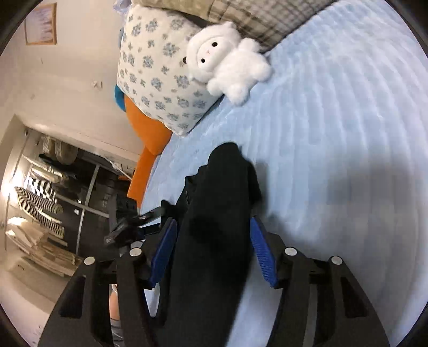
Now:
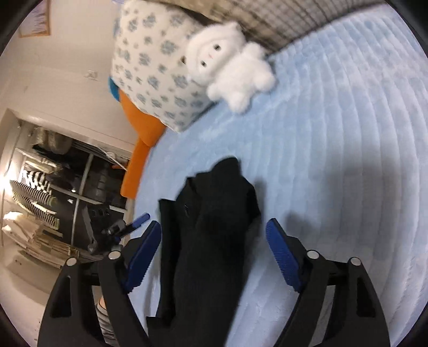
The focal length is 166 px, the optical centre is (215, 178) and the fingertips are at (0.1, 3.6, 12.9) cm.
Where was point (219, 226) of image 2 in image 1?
[219, 210]
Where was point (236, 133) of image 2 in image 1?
[236, 121]
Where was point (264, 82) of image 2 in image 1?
[260, 71]
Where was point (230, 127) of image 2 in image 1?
[230, 117]
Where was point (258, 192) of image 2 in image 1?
[258, 170]
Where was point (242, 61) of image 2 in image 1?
[238, 54]
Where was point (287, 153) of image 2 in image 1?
[285, 127]
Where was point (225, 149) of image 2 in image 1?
[226, 138]
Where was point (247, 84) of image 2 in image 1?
[244, 75]
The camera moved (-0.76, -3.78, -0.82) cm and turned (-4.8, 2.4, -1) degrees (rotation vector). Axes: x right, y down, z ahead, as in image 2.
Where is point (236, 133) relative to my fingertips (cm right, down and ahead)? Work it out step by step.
In image 1: (236, 121)
Lens distortion: small
Corrected for the turn = (236, 121) rotated by (4.8, -2.4, 1) degrees = (231, 106)
Parallax in y = 106 - 133 = -27 px
Pixels from centre = 106 - 178 = -72 px
Depth = (focal length × move down - pixels from centre × move ahead) / parallax = (166 × (-3.78) - (-72) × (-0.82)) / (-27) = (-627.48 - 59.04) / (-27) = -686.52 / (-27) = 25.4 cm
Right of the camera ≈ 3.4 cm
Down from the camera ≈ -7.2 cm
From the fingertips = (right, down, depth) - fingertips = (3.4, -7.2, 25.4) - (0.1, 3.6, 12.9) = (3.3, -10.8, 12.5) cm
Between the fingers? no
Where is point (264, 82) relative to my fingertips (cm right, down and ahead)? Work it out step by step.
In image 1: (260, 71)
Lens distortion: too large to triangulate
Depth ≈ 19.9 cm
Right of the camera ≈ 7.0 cm
Down from the camera ≈ -13.7 cm
From the fingertips = (right, down, depth) - fingertips = (7.0, -13.7, 19.9) - (0.1, 3.6, 12.9) = (6.9, -17.3, 7.0) cm
Between the fingers? no
